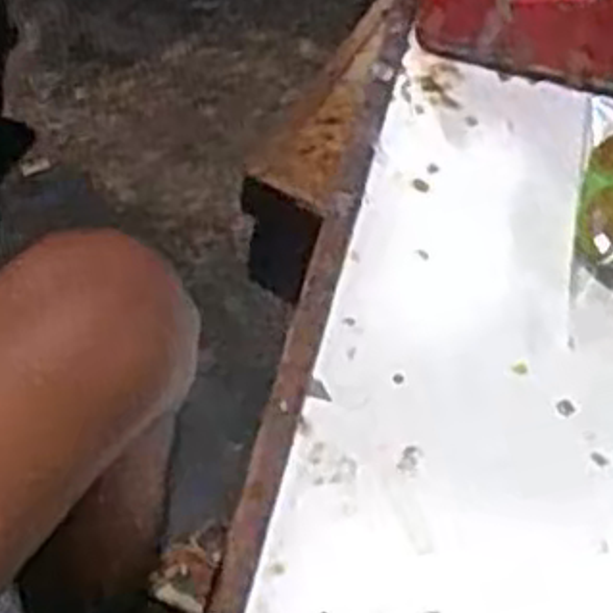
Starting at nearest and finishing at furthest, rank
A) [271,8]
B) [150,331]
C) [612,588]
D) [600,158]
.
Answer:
[150,331] < [612,588] < [600,158] < [271,8]

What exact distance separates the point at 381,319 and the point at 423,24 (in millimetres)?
239

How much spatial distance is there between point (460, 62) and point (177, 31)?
0.45m

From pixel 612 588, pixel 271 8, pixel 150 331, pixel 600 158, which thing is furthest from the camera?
pixel 271 8

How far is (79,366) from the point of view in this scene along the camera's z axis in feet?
1.56

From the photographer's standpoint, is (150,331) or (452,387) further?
(452,387)

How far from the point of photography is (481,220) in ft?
2.65

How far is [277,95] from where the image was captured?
3.845 feet

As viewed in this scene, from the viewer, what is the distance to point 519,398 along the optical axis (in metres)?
0.75

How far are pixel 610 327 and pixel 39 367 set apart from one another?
16.63 inches

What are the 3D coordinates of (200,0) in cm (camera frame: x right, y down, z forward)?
(-11.5, -33.6, 127.4)

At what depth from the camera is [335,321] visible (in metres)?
0.75

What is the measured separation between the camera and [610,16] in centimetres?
83.2

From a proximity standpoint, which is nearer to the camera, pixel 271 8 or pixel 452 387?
pixel 452 387

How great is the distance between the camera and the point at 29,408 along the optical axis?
1.564 feet

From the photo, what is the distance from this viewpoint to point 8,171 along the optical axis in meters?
1.09

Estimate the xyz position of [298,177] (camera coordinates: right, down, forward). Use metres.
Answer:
(-0.007, -0.109, 1.001)

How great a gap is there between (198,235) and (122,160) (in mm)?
117

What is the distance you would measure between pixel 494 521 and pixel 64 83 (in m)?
0.66

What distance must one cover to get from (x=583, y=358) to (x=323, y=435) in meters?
0.17

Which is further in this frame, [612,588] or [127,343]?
[612,588]

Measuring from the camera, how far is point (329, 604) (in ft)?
2.20

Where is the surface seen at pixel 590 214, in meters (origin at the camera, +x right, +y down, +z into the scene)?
(0.184, -0.062, 0.795)
